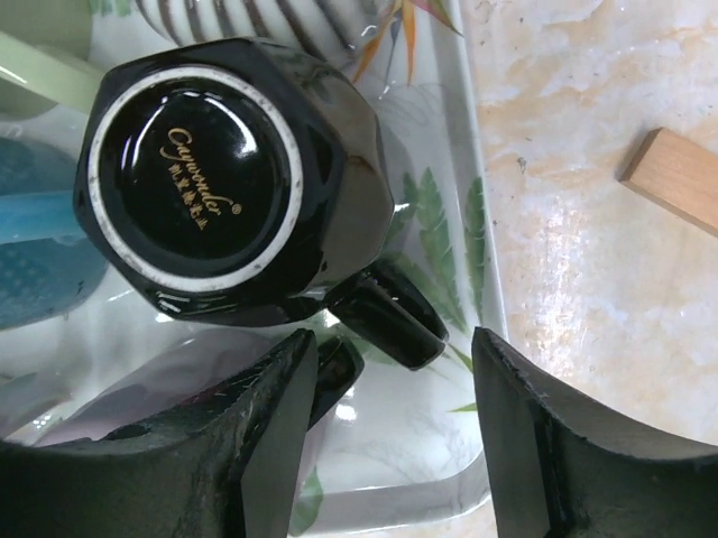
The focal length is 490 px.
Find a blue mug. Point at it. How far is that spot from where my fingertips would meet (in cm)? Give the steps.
Where the fingertips would meet: pixel (393, 339), depth ≈ 14.9 cm
Blue mug: pixel (18, 268), depth ≈ 17.4 cm
Forward = object depth - fingertip depth = 17.4 - 14.9 = 2.5 cm
Right of the fingertips ≈ -13.7 cm
Down from the fingertips ≈ -2.2 cm
Straight-line distance = sqrt(forward^2 + right^2 + down^2) = sqrt(2.5^2 + (-13.7)^2 + (-2.2)^2) = 14.1 cm
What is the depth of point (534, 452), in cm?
7.9
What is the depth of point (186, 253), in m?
0.10
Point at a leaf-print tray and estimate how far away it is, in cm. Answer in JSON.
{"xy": [397, 475], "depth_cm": 22.9}
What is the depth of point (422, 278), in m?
0.21
